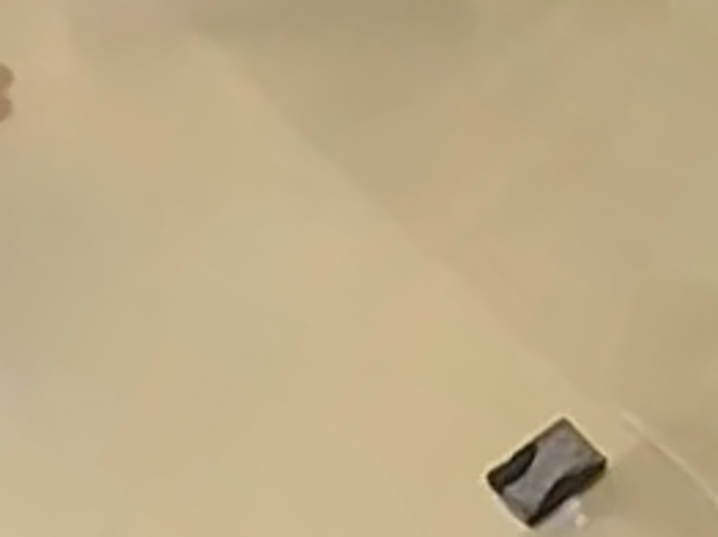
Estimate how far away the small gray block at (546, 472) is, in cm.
32.1
